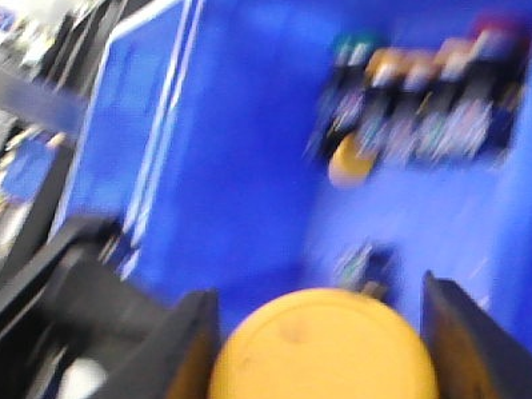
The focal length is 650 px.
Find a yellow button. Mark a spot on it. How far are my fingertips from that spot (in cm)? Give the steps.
Where the fingertips would meet: pixel (324, 336), depth ≈ 11.7 cm
Yellow button: pixel (326, 398), depth ≈ 9.8 cm
Ahead = object depth − fingertip depth = 9.8 − 11.7 = -1.9 cm
Right of the fingertips ≈ 0.0 cm
Down from the fingertips ≈ 0.4 cm
Total distance = √(ahead² + right² + down²) = √((-1.9)² + 0.0² + 0.4²) = 1.9 cm
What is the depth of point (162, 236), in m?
0.574
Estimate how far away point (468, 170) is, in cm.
46.4
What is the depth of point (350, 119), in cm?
56.0
